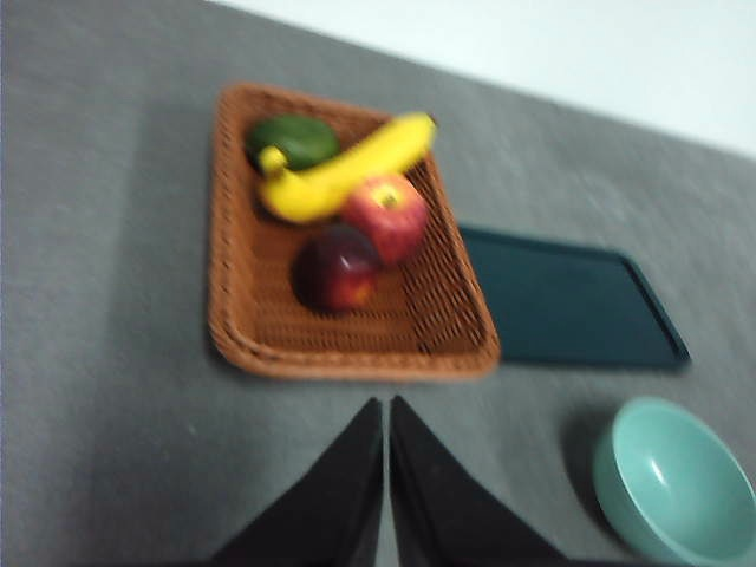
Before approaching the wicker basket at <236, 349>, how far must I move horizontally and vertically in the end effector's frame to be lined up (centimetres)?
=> Left by 8.5 centimetres, down by 6.8 centimetres.
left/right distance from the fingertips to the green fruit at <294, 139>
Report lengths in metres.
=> Left by 0.078 metres.
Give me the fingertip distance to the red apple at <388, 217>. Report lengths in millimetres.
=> 293 millimetres.
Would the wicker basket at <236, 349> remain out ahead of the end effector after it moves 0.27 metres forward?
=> No.
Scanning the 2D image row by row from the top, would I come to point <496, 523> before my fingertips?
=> No.
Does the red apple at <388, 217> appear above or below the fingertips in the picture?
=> Above.
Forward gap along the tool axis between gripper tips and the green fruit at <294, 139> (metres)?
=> 0.355 metres.
